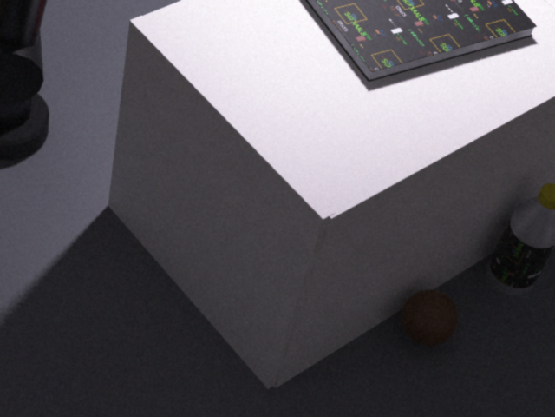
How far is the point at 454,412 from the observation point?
145.2 cm

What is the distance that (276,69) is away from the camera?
4.334 feet

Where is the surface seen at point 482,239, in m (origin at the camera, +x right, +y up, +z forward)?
(0.254, -0.038, 1.555)

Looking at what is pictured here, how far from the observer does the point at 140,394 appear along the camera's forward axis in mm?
1393

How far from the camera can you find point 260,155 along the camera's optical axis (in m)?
1.239

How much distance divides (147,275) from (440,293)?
0.349m

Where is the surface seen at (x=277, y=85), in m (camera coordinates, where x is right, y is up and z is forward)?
(0.000, 0.128, 1.306)

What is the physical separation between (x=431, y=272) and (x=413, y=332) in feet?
0.272

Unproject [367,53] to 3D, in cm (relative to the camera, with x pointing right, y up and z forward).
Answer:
(9.6, 16.5, 134.0)

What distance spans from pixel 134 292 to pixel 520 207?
473 millimetres

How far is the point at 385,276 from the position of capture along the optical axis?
141.5 centimetres

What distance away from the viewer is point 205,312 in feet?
4.822

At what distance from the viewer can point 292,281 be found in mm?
1289

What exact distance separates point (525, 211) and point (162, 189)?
434 millimetres

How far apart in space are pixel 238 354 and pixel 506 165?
376 mm

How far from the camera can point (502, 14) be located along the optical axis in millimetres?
1425

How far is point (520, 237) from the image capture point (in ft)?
4.950

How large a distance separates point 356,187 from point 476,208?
0.275 metres
